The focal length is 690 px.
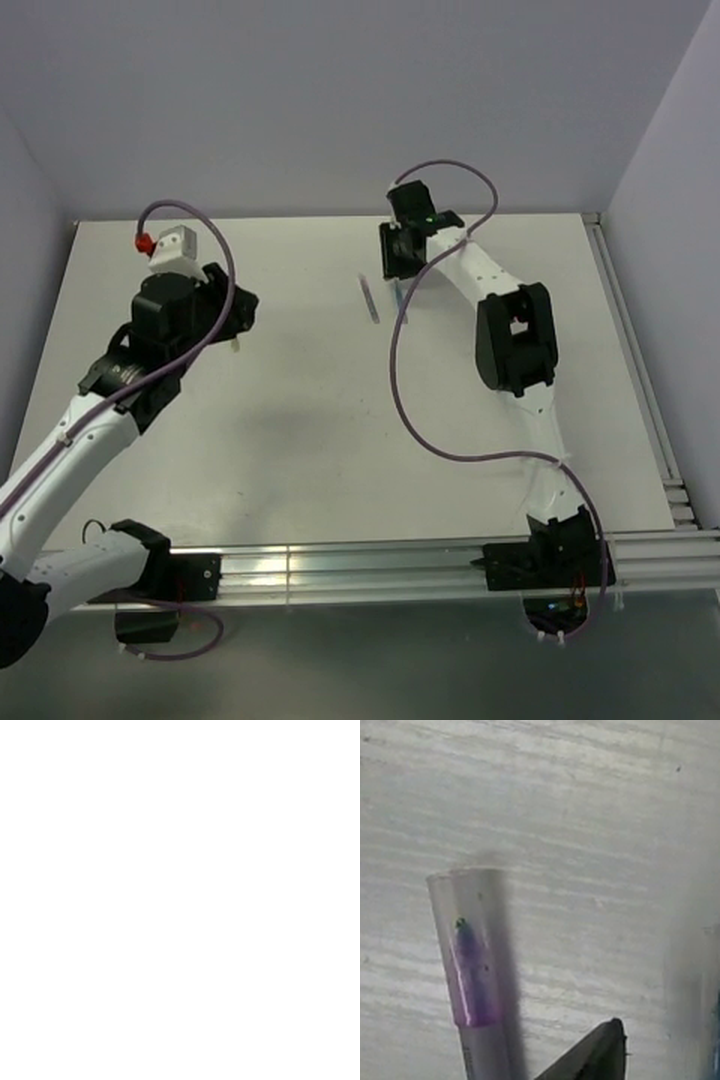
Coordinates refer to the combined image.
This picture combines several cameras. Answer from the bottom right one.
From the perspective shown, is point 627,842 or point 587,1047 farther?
point 627,842

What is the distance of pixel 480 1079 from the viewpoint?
18.3 cm

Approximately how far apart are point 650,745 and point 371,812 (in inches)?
2.77

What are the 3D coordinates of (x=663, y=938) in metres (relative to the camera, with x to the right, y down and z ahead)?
(0.029, 0.009, 0.162)

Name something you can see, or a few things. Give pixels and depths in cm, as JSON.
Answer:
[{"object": "purple pen", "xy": [483, 1019], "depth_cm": 18.0}]

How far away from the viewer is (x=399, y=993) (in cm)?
19.0

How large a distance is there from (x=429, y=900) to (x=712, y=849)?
0.07m

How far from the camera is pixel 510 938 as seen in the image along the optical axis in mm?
175

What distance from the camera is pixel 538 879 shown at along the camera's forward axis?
0.17 meters

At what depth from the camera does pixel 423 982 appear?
187mm

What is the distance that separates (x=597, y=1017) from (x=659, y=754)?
0.214 feet

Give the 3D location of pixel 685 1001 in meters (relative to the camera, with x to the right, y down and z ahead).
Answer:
(0.035, 0.024, 0.164)

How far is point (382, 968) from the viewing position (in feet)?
0.62

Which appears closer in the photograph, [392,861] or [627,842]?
[627,842]

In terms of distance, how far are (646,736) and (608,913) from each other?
0.137 ft

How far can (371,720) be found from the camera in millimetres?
176

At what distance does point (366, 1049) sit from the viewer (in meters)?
0.20

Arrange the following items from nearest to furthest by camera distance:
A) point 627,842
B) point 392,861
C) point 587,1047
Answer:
point 587,1047 → point 627,842 → point 392,861
